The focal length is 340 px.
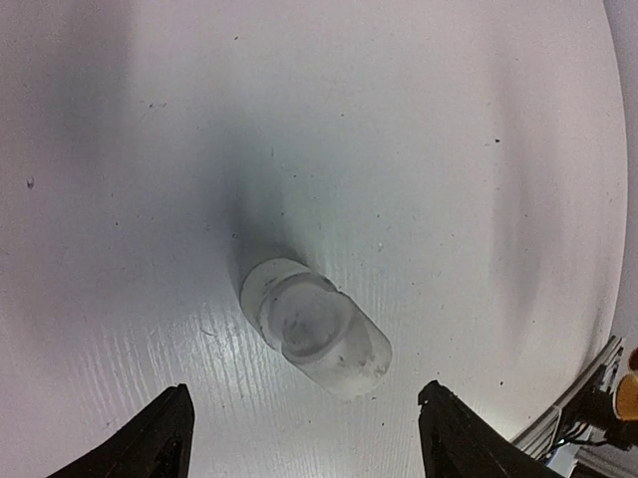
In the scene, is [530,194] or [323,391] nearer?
[323,391]

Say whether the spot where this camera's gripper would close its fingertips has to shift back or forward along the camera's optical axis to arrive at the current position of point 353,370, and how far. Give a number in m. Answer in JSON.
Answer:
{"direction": "forward", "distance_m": 0.021}

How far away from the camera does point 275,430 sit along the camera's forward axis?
0.17 meters

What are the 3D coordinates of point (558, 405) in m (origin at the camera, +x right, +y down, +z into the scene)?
(0.362, 0.252, 0.359)

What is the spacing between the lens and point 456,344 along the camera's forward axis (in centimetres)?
22.4

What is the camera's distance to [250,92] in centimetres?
14.3

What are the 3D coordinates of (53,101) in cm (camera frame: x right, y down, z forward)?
(-10.7, -5.5, 10.6)

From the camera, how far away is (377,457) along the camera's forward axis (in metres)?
0.21

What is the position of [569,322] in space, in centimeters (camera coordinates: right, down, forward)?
(32.4, 11.2, 33.0)

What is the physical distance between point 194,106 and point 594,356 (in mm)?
683

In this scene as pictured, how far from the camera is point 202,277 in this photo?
0.14m

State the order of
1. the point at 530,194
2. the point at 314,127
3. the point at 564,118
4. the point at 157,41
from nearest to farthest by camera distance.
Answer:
the point at 157,41
the point at 314,127
the point at 530,194
the point at 564,118

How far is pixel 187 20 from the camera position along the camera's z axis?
0.13m

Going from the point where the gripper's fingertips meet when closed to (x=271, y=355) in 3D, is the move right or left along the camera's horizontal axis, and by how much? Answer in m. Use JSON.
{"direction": "left", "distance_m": 0.020}

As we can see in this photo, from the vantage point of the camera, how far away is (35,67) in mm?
99

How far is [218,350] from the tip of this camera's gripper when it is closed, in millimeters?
71

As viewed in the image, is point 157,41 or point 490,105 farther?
point 490,105

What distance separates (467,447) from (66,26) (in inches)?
8.11

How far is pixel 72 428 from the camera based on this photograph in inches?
4.72

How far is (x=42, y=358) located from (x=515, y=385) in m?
0.39

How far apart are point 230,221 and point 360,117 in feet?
0.28

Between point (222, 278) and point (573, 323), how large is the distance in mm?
436

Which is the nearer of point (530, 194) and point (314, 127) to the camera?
point (314, 127)

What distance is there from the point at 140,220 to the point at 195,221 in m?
0.02

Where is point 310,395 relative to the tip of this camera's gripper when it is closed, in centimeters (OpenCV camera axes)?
(-0.1, 3.9, 8.1)

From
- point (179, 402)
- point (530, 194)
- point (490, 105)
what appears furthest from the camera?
point (530, 194)

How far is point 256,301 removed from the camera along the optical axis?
0.443ft
